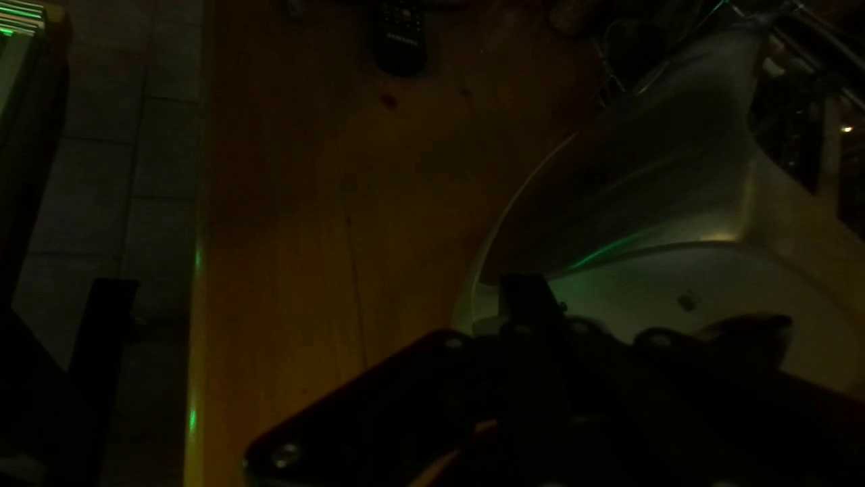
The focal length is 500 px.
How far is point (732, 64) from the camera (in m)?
0.219
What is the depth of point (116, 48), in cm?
131.6
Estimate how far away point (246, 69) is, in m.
0.342
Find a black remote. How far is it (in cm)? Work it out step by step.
Location: (397, 24)
Edges: (374, 38), (424, 38)
Size in pixels = 424 - 374 = 50 px
True size ≈ 4.1 cm
Depth = focal length × true size / size in pixels = 500 × 4.1 / 50 = 41.0 cm
